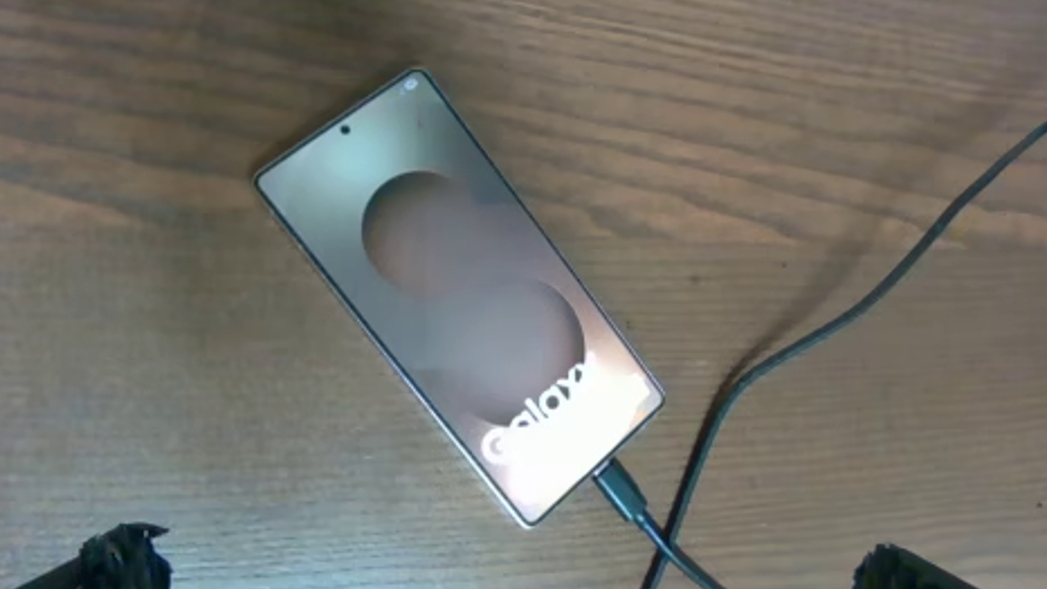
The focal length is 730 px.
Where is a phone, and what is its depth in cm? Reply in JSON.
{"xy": [392, 196], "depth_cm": 26.5}
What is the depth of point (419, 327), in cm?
27.2
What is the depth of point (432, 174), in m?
0.270
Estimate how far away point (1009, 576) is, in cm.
35.9
